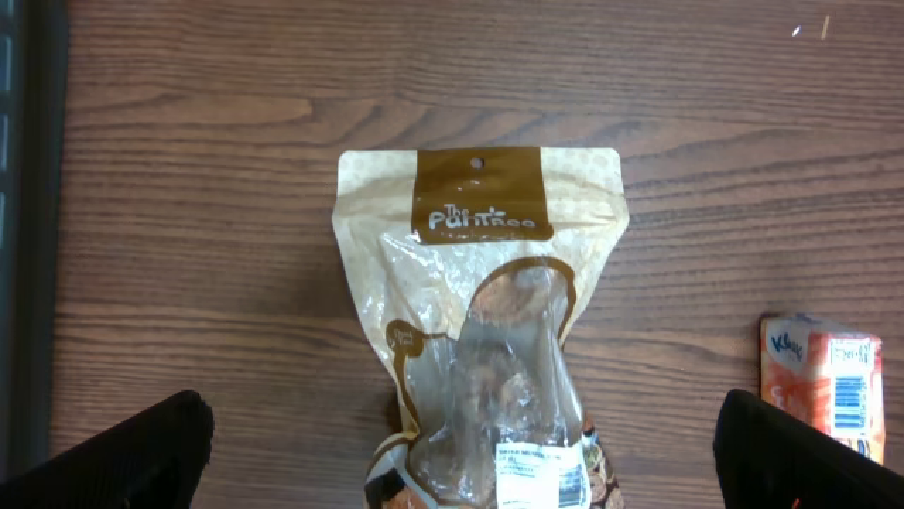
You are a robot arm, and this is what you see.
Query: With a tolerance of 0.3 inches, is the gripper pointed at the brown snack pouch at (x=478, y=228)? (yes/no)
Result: No
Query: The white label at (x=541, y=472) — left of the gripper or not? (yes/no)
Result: No
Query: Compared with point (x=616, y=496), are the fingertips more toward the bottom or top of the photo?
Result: Top
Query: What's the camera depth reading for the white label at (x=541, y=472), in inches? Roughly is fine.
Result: 9 inches
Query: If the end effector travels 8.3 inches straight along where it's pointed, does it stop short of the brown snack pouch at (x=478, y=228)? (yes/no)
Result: No
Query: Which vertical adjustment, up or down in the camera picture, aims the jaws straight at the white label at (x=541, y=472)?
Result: Down
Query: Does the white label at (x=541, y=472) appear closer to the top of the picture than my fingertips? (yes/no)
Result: No
